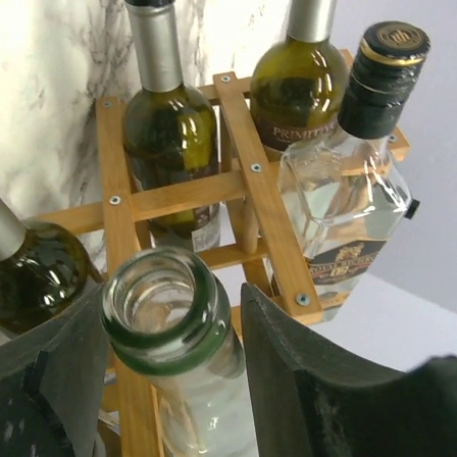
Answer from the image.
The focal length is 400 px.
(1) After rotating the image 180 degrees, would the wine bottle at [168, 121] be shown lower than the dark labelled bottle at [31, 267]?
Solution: yes
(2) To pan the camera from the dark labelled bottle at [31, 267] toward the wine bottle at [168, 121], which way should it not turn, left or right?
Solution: left
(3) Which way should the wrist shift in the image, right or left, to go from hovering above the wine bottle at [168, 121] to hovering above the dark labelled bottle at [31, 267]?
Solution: left
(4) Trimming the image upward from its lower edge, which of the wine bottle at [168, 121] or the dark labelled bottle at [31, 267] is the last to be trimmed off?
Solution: the wine bottle
